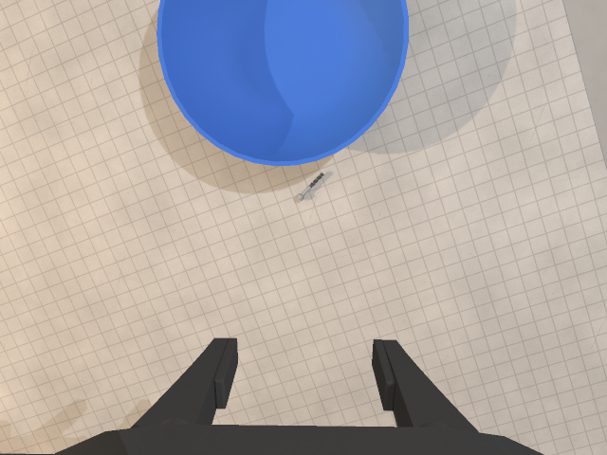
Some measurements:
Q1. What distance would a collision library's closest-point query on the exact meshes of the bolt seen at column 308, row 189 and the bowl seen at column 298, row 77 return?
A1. 1 in

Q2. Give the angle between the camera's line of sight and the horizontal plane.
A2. 79 deg

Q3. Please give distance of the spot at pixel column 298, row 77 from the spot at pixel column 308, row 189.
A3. 3 in

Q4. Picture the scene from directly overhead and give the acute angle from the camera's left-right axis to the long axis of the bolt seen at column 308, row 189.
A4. 46 deg

